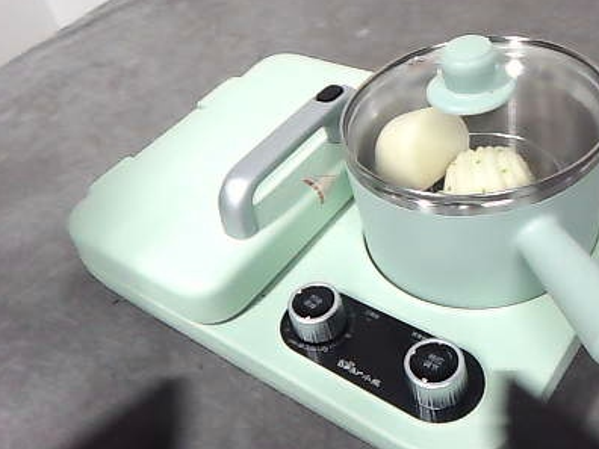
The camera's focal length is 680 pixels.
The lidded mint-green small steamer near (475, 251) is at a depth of 14 inches.
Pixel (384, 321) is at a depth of 16 inches.
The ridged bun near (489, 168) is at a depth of 16 inches.
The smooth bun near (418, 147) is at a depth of 17 inches.
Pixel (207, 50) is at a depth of 33 inches.
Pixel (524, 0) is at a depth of 30 inches.
